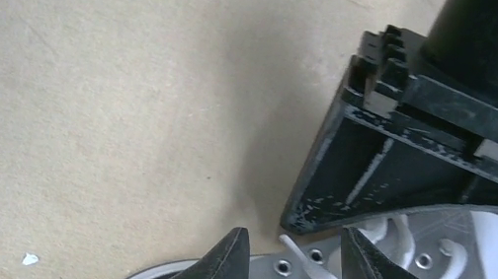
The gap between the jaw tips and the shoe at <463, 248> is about 4.4 in.
